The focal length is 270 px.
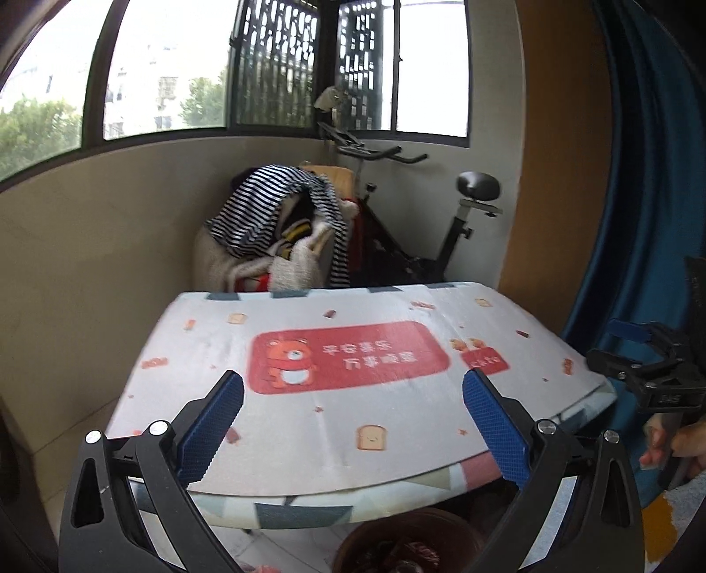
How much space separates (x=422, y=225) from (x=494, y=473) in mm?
1351

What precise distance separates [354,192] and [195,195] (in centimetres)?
69.7

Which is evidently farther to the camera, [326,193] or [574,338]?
[326,193]

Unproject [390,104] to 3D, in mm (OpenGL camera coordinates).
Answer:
(254, 1207, -1416)

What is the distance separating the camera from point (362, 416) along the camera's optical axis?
1.243 ft

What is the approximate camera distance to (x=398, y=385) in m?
0.438

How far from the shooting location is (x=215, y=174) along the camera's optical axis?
1.024 metres

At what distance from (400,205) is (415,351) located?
1153mm

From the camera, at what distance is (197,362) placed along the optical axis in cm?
45.0

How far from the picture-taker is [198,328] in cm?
54.5

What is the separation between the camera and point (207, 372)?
1.420 feet

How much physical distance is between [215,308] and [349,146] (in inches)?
35.11

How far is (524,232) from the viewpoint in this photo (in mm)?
704

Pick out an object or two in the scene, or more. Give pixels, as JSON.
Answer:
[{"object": "blue curtain", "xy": [640, 176]}]

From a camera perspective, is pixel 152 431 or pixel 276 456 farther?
pixel 276 456

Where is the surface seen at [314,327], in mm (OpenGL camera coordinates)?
(-79, -74, -588)

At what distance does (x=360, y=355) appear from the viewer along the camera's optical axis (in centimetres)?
51.0

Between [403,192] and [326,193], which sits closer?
[326,193]
